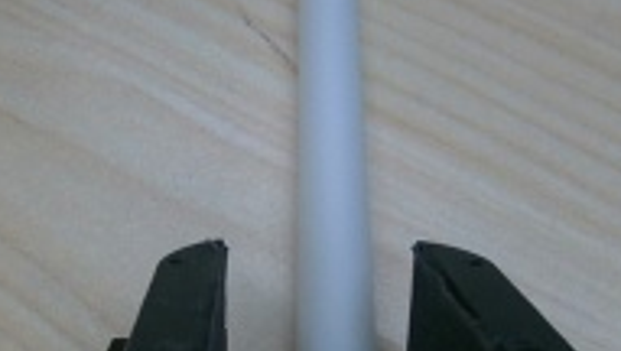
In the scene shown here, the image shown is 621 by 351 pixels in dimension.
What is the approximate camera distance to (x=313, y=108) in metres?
0.134

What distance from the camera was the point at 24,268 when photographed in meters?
0.117

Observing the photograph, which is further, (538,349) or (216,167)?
(216,167)

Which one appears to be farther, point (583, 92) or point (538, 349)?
point (583, 92)

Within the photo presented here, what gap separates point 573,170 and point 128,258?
8.4 centimetres

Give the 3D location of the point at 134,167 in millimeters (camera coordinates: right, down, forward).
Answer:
(-33, -1, 130)

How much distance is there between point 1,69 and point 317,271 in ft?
0.254

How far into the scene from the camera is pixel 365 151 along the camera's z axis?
136 mm

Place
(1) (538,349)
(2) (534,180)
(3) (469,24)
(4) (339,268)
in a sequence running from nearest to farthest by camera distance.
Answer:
(1) (538,349) → (4) (339,268) → (2) (534,180) → (3) (469,24)

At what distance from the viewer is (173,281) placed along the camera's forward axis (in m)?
0.082

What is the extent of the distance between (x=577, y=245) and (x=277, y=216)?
0.053 meters

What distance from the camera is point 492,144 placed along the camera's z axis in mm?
139

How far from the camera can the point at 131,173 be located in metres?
0.129

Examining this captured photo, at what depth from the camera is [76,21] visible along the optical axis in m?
0.149

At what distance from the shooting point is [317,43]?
0.142 meters

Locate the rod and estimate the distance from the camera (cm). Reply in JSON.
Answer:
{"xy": [333, 190], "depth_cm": 12.3}

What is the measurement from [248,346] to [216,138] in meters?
0.042

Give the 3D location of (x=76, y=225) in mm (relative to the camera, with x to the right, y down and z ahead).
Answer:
(-41, 9, 122)
